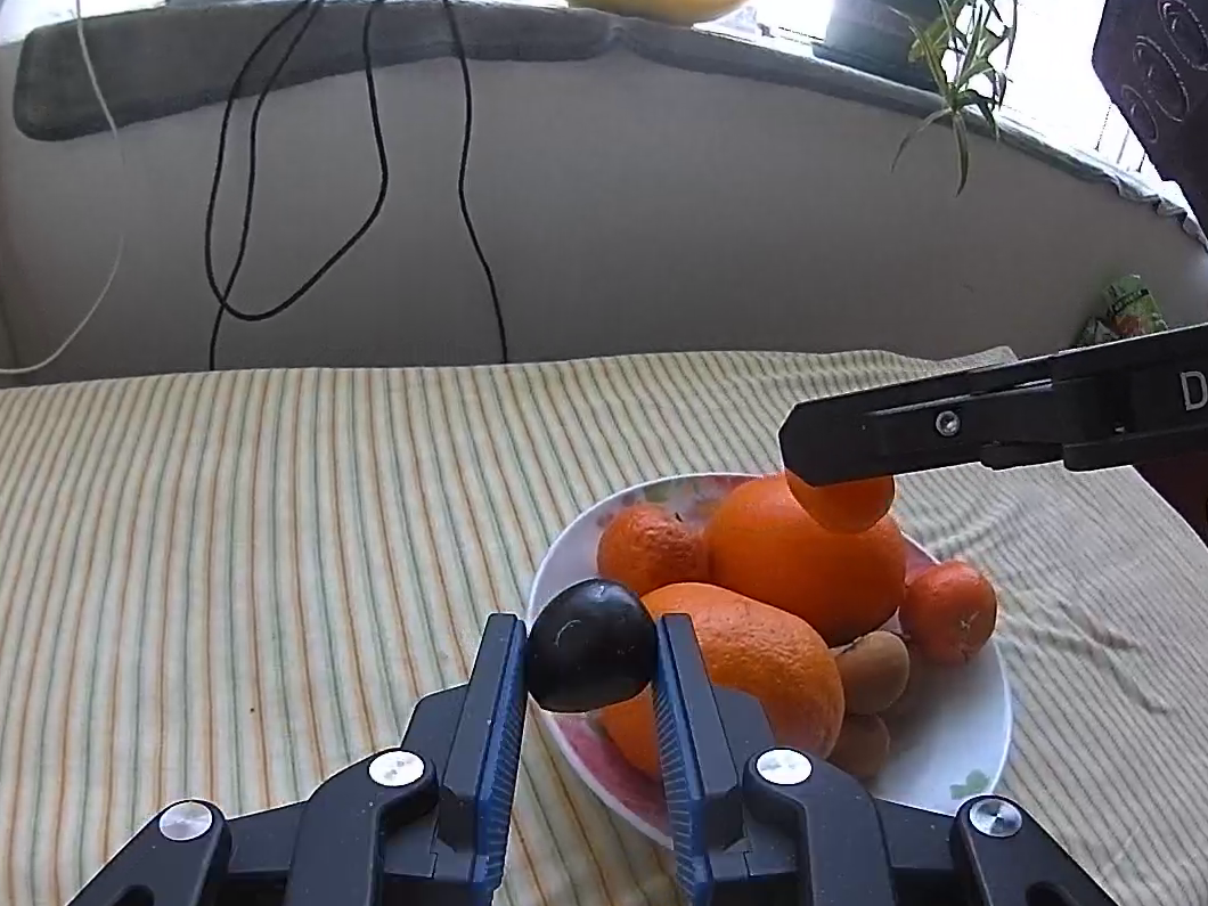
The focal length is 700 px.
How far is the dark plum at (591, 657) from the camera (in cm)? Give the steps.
Real size: about 2.2 cm
Endpoints: (575, 583), (602, 708)
Size in pixels = sqrt((602 - 575)^2 + (708 - 583)^2) = 128 px
Distance = focal length * real size / size in pixels = 700 * 2.2 / 128 = 12.0 cm
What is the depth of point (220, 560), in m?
0.248
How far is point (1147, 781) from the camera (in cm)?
21.0
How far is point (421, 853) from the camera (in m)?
0.068
